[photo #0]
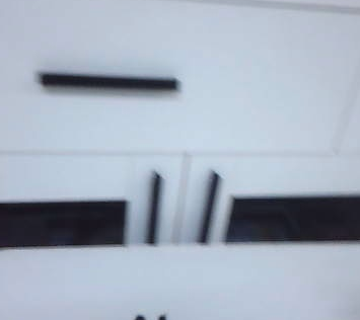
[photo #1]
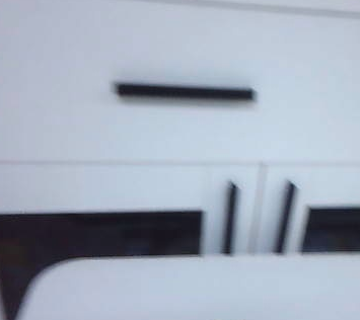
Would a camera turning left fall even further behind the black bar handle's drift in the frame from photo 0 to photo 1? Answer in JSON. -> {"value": "yes"}
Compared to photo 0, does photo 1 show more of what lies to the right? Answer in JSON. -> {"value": "no"}
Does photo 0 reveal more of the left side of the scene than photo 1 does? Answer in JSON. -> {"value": "no"}
